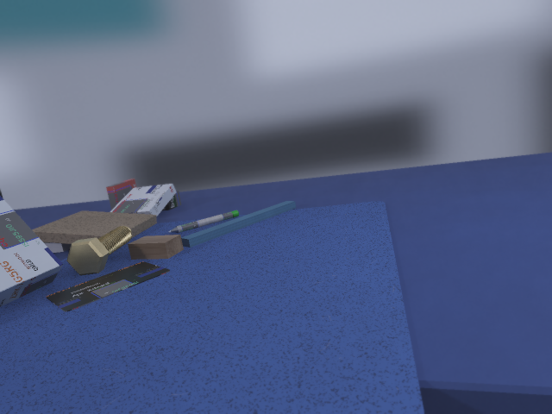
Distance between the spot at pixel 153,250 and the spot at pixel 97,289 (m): 0.07
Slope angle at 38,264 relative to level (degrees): 50
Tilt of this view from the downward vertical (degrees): 79
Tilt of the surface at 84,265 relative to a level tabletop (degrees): 90
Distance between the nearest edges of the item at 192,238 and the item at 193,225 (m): 0.04
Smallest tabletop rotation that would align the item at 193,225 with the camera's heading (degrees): 59
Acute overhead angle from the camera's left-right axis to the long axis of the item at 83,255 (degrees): 85
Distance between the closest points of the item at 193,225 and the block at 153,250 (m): 0.05
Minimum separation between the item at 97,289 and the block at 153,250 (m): 0.01
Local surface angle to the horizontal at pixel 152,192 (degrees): 20
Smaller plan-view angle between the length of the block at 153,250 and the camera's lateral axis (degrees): 21
